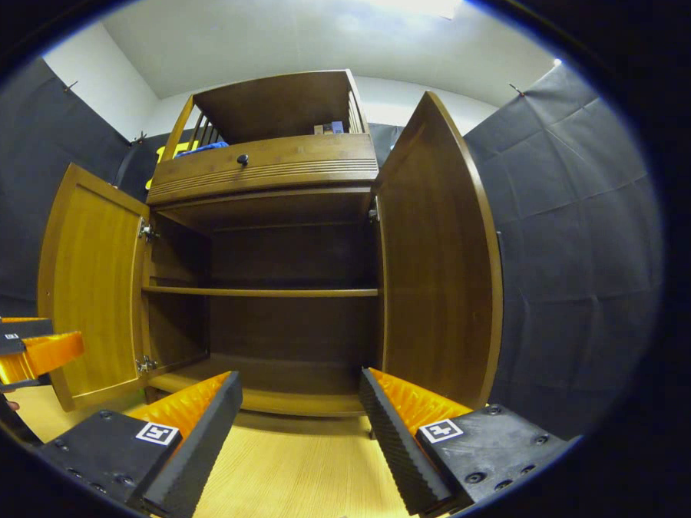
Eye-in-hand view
- Taking 5 inches as the threshold, is point x=493, y=224 beyond it from the camera? (yes/no)
= Yes.
- Which sits in front relative to the camera, point x=464, y=241 or point x=202, y=309?
= point x=464, y=241
- Work out how far point x=441, y=204 is from the camera's viewpoint. Measure in inches.
= 9.1
- Check: point x=211, y=226 nearer than 39 inches to camera? (yes/no)
= Yes.
- From the camera, how far is point x=140, y=388 (inches)?
= 14.0
- distance camera point x=365, y=124
Measure in inches.
= 21.0
